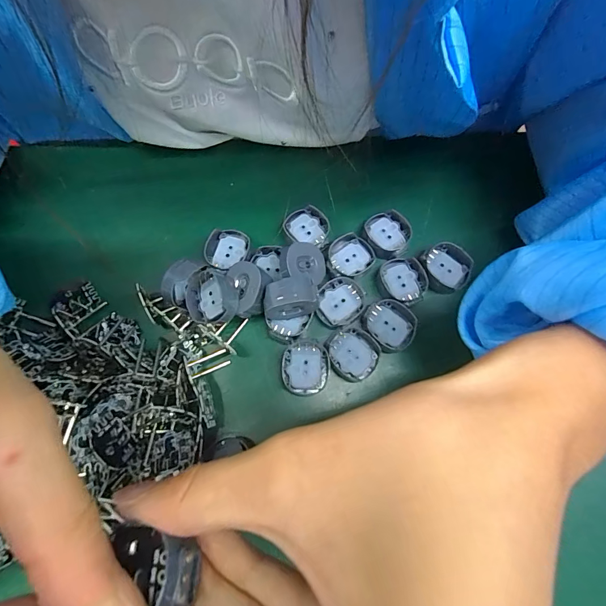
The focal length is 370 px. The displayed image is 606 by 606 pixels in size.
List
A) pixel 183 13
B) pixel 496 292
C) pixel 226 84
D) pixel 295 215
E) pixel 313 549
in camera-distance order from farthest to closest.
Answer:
pixel 295 215, pixel 226 84, pixel 183 13, pixel 496 292, pixel 313 549

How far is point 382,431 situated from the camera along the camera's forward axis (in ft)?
0.292

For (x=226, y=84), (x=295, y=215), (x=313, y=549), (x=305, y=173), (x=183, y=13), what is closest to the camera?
(x=313, y=549)

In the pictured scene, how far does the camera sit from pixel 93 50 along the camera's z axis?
0.172m

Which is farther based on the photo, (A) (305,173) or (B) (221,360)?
(A) (305,173)

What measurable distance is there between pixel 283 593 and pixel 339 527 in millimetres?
40

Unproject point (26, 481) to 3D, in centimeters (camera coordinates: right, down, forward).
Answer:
(-6.3, 4.0, 8.8)

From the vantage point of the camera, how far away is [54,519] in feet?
0.291

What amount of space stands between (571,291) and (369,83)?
0.126 metres

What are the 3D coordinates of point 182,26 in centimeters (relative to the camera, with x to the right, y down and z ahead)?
(-5.6, -13.0, 16.6)

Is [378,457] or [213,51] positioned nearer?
[378,457]

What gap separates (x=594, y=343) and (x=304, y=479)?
0.291 feet

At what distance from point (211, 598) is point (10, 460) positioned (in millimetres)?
61

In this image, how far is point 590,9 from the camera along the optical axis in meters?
0.126

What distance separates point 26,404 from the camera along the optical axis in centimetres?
9.3

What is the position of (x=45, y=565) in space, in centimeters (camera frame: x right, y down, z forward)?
(-5.6, 5.7, 8.6)

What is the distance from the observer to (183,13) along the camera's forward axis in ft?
0.521

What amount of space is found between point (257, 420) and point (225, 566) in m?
0.106

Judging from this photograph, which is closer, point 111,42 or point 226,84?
point 111,42

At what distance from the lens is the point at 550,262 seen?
116 mm

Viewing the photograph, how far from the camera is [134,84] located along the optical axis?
0.183 m

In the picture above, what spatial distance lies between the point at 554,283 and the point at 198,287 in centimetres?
16.3

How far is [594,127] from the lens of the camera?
6.02 inches
